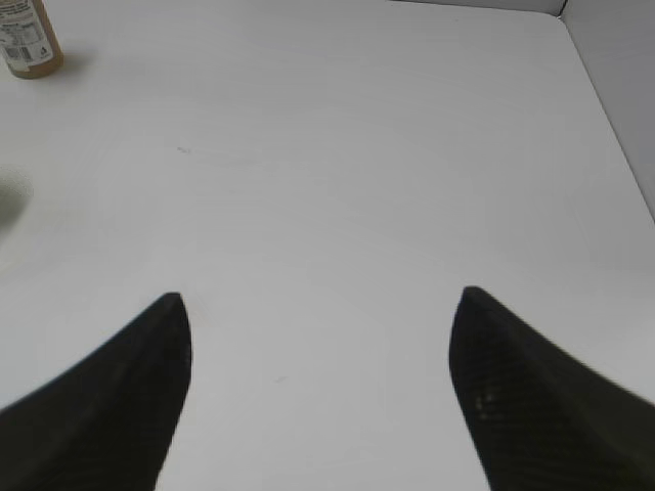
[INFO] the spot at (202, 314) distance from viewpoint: 344 mm
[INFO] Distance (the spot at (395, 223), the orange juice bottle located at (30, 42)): 366 mm
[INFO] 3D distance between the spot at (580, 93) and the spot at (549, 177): 138 mm
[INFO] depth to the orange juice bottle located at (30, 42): 456 mm
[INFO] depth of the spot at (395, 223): 403 mm
